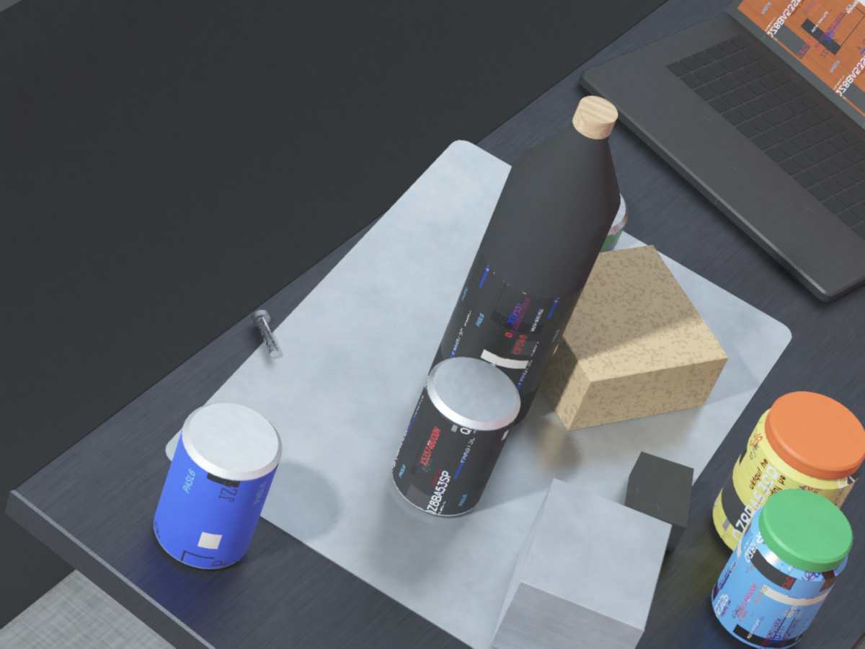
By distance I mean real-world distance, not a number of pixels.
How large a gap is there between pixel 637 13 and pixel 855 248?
107.3cm

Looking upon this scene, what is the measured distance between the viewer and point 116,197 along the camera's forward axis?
236.3 centimetres

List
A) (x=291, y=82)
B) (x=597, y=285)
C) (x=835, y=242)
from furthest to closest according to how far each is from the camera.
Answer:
(x=291, y=82) → (x=835, y=242) → (x=597, y=285)

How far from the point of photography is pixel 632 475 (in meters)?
2.101

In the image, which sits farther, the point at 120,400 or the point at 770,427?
the point at 120,400

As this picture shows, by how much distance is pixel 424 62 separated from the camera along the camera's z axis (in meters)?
2.832

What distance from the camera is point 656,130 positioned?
2.429 meters

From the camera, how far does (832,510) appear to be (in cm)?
199.3

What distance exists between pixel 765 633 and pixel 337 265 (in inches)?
18.97

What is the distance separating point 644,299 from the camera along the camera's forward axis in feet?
7.151

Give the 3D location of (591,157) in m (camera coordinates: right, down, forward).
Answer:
(0.118, -0.124, 1.937)

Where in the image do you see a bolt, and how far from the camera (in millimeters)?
[262,323], 2107 millimeters

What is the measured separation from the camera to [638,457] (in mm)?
2102

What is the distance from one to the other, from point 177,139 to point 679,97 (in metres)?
0.477

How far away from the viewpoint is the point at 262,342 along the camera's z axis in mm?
2109

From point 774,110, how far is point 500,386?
24.96 inches

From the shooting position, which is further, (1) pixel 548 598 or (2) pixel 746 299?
(2) pixel 746 299

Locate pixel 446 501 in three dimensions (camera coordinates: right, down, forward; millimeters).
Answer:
(11, 137, 2013)

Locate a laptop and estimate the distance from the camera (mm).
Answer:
(763, 125), 2478 mm
